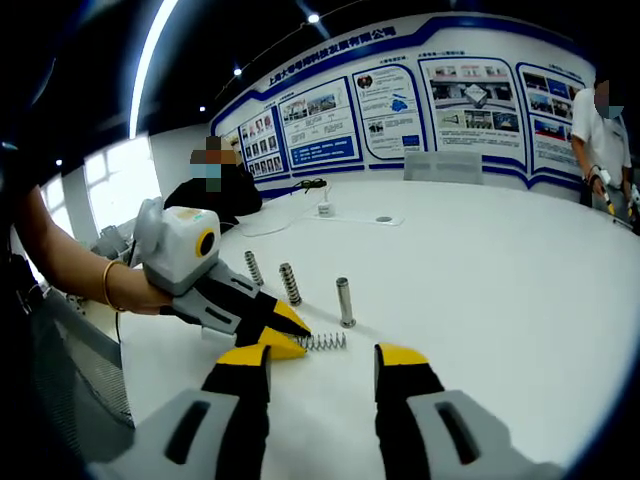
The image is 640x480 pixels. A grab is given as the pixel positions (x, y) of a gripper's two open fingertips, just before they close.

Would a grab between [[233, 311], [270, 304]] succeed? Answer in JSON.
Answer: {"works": false, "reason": "misses"}

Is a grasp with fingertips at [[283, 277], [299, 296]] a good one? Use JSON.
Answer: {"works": true}

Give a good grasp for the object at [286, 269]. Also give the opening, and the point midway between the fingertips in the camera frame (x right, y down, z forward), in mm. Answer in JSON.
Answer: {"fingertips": [[274, 297], [306, 276]], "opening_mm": 54, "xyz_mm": [-40, 49, 257]}

